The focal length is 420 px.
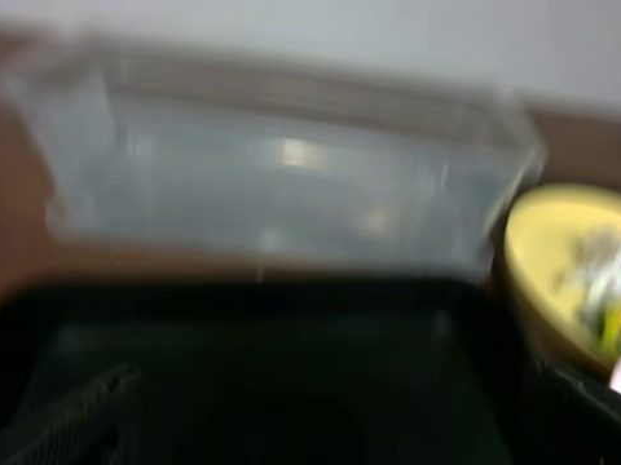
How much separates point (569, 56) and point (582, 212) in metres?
0.285

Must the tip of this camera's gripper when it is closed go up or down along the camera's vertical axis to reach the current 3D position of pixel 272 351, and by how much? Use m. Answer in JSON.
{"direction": "down", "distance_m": 0.036}

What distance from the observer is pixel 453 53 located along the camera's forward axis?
536 mm

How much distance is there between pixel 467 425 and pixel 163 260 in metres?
0.217

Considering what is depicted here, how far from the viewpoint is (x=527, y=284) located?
28.4 centimetres

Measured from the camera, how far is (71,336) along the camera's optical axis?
0.240 meters

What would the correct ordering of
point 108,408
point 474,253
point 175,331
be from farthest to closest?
point 474,253
point 175,331
point 108,408

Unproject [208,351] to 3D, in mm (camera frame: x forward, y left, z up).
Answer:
(242, 57, -68)

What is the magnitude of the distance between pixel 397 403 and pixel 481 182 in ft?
0.446

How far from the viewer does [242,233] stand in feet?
0.983

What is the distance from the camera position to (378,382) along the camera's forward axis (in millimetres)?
238

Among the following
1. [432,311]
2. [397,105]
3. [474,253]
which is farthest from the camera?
[397,105]

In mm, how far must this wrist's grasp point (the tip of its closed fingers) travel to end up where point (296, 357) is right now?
155

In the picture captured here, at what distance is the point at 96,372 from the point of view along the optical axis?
227mm

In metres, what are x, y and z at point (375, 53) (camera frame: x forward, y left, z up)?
(0.545, -0.086, 0.234)

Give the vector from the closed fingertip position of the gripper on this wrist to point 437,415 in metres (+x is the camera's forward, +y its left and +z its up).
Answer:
(0.132, -0.067, -0.067)

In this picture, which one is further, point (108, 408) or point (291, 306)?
point (291, 306)

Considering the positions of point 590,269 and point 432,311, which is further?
point 590,269

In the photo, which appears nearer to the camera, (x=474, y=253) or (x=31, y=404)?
(x=31, y=404)

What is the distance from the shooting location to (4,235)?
295 millimetres

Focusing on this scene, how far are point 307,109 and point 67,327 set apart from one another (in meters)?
0.255

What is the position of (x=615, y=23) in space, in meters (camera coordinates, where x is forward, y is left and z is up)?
(0.495, -0.376, 0.258)

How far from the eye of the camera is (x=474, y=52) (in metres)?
0.533

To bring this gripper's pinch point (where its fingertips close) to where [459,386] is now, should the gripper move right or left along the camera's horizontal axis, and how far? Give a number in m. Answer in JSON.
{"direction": "right", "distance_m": 0.084}

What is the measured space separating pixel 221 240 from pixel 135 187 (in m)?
0.066

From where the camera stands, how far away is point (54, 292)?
0.229m

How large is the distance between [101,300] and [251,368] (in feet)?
0.300
